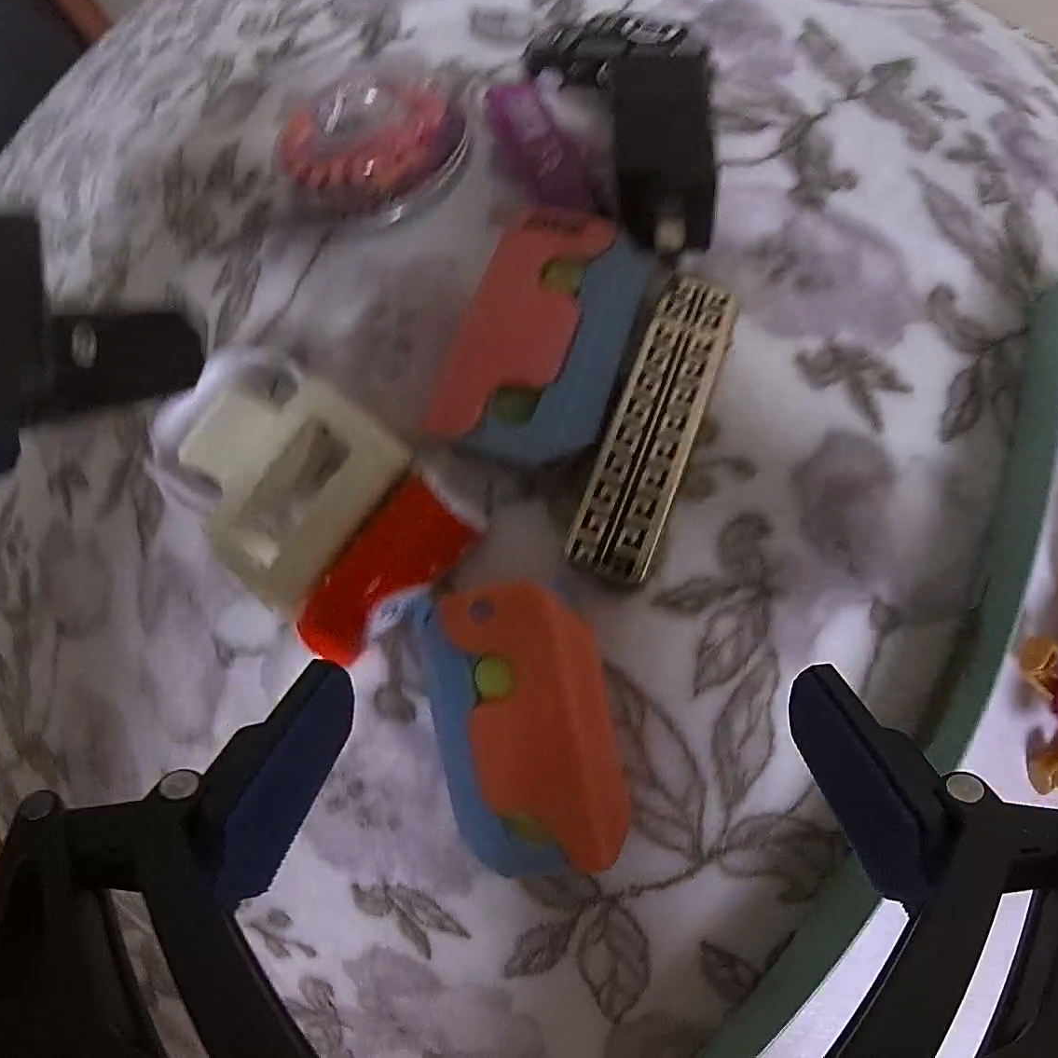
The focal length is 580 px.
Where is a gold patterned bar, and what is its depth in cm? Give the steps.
Position in the image: (651, 433)
Edge pixels: (609, 416), (694, 445)
Apparent span = √((694 − 609)² + (445 − 416)²) = 90 px
Physical span ≈ 2.1 cm
Distance from the camera = focal length × physical span / apparent span = 580 × 2.1 / 90 = 13.5 cm
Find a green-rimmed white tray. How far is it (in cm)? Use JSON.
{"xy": [1051, 451], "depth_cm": 10.5}
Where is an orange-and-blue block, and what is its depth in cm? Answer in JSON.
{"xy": [539, 722], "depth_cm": 11.8}
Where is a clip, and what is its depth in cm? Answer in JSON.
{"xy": [295, 481], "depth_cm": 13.1}
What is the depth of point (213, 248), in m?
0.19
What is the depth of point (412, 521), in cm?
12.7
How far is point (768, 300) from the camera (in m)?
0.15
